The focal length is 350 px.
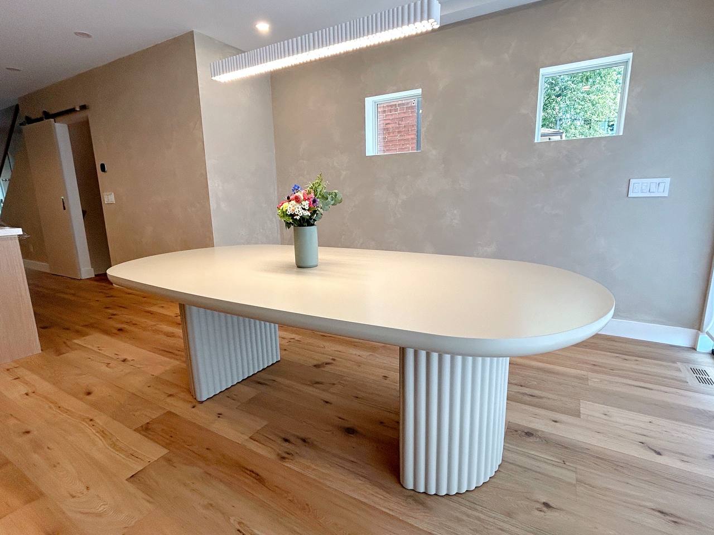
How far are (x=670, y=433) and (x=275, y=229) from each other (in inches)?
149

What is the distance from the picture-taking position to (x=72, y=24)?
116 inches

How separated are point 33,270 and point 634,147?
804cm

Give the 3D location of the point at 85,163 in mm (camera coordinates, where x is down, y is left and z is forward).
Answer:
(-1492, 3892, 5059)

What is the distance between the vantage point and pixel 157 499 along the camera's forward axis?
1324 millimetres

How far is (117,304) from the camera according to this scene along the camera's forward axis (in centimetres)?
385

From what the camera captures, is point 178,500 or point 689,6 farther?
point 689,6

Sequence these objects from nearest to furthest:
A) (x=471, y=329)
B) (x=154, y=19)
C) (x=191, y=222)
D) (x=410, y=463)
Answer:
(x=471, y=329) → (x=410, y=463) → (x=154, y=19) → (x=191, y=222)

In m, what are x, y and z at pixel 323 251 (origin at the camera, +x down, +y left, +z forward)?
(-0.10, 0.21, 2.15)

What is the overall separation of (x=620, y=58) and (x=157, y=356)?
3.88 metres

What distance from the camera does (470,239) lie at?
3.13 meters

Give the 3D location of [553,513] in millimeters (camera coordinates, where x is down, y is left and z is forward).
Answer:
(860, -686, 1231)

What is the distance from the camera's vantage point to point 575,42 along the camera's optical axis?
2.52m

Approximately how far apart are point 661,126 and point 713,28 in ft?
1.91

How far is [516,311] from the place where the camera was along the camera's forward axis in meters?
0.97

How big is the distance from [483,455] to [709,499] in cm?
81

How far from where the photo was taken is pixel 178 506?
4.24 ft

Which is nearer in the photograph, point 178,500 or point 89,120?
point 178,500

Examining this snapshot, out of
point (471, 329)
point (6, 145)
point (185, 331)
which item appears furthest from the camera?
point (6, 145)

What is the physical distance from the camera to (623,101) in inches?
97.3

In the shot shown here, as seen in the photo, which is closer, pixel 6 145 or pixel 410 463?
pixel 410 463

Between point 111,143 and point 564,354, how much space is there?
16.4 feet

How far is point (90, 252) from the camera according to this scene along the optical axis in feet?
17.1
